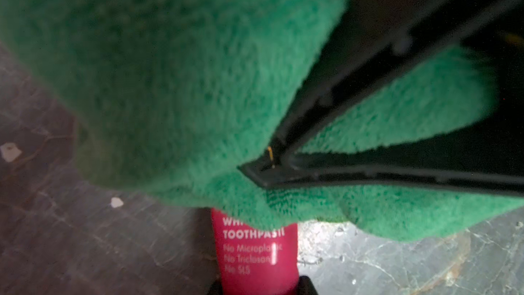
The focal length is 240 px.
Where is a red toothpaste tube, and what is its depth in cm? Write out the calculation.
Location: (256, 256)
Endpoints: (223, 290), (295, 288)
Apparent size = sqrt((295 - 223)^2 + (290 - 288)^2) = 72 px
Actual size: about 2.5 cm
Depth = focal length * actual size / apparent size = 240 * 2.5 / 72 = 8.3 cm
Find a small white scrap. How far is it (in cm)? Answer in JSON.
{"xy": [10, 151], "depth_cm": 9.5}
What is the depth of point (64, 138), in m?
0.10
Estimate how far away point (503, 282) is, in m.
0.13
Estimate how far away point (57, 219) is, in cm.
9.7
